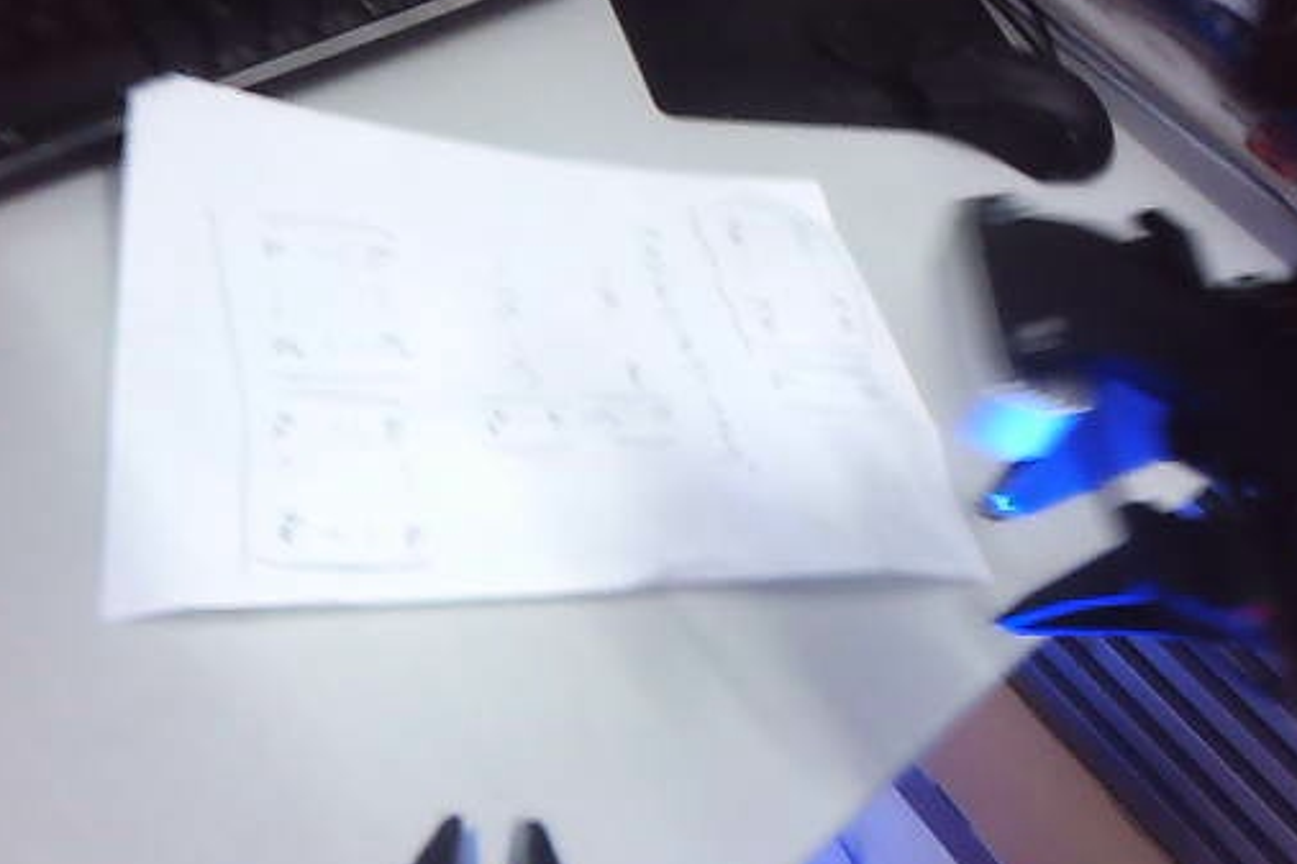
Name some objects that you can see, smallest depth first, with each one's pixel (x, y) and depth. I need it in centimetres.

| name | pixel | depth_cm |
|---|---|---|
| white sheet of paper | [357, 362] | 39.8 |
| black computer mouse | [1031, 114] | 58.1 |

